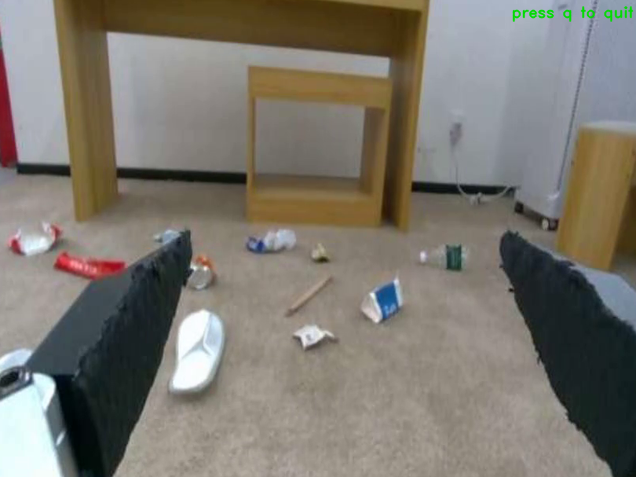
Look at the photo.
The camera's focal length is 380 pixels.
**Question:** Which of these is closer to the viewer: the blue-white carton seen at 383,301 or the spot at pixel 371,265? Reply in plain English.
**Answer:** The blue-white carton seen at 383,301 is in front.

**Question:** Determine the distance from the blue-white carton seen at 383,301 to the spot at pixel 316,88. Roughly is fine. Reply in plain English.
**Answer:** The distance is about 0.8 metres.

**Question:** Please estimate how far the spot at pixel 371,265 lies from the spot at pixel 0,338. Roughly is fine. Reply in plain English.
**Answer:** Roughly 1.0 metres.

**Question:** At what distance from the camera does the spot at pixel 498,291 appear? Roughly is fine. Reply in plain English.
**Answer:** Its depth is about 1.2 metres.

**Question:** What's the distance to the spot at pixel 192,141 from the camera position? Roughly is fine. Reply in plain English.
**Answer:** Estimated at 2.1 metres.

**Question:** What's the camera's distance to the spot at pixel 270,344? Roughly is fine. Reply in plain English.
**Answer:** 0.9 metres.

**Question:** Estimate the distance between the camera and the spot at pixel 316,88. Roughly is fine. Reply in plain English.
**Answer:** Somewhere near 1.5 metres.

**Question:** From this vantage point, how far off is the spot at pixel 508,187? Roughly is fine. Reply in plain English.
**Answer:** It's roughly 2.4 metres from the lens.

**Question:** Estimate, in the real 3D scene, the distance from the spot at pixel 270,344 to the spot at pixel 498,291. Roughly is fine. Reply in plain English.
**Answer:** approx 0.8 metres

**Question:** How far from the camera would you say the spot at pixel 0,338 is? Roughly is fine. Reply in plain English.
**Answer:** About 0.8 metres from the camera.

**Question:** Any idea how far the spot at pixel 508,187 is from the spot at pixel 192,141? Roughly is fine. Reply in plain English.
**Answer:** About 1.9 metres.

